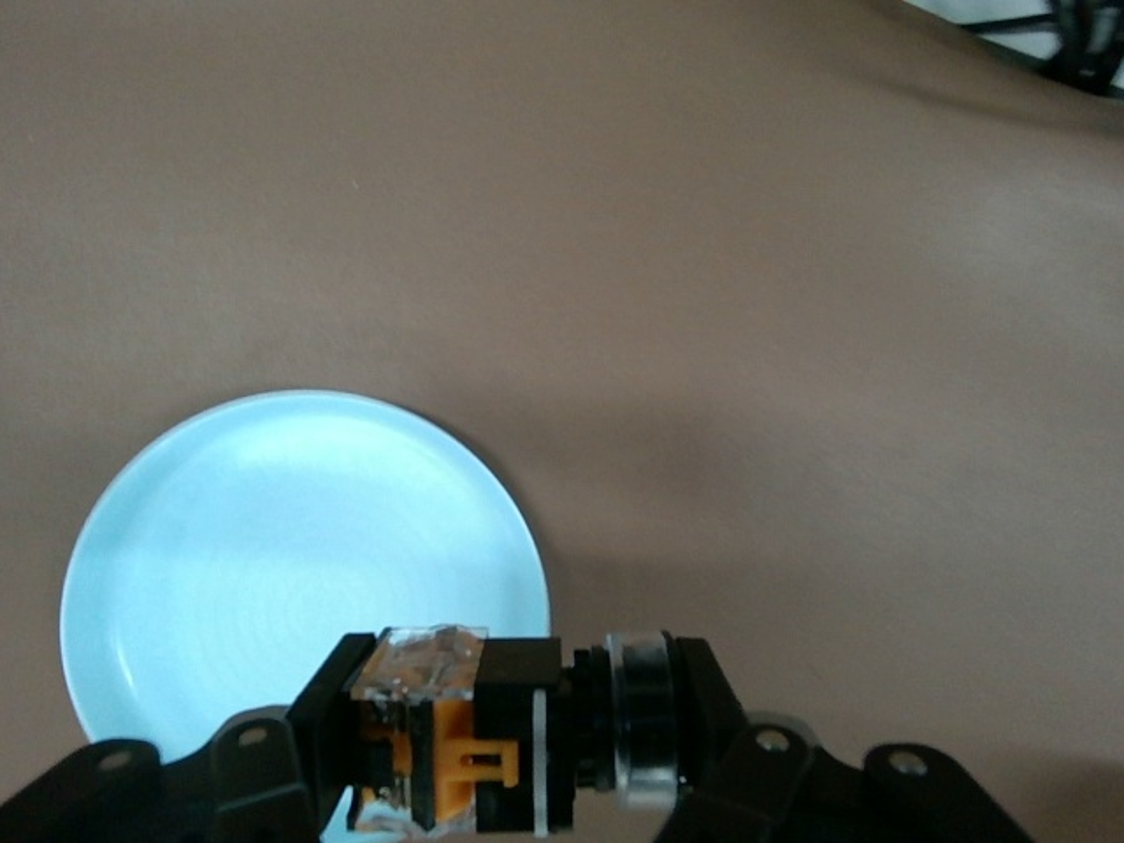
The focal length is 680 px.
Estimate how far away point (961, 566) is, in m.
0.319
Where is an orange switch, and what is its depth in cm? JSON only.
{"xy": [461, 734], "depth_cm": 13.2}
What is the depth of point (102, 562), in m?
0.263
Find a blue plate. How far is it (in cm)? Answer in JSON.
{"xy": [264, 527], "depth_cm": 27.6}
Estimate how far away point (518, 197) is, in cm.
28.6
